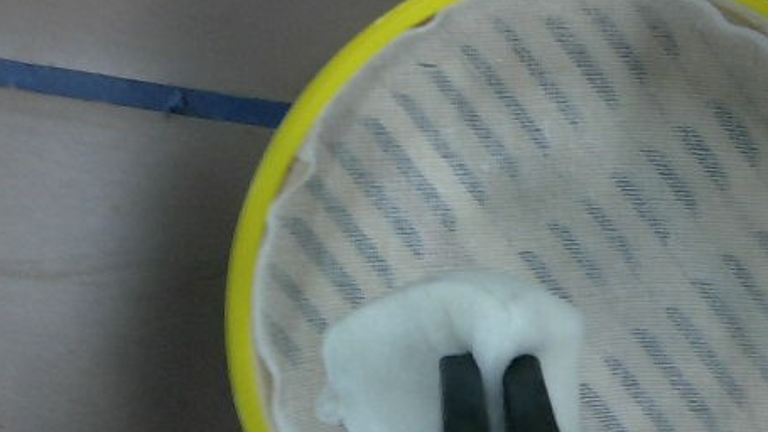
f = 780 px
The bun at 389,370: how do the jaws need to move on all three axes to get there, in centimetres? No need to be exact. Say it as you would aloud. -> two centimetres to the left; zero centimetres up; one centimetre forward
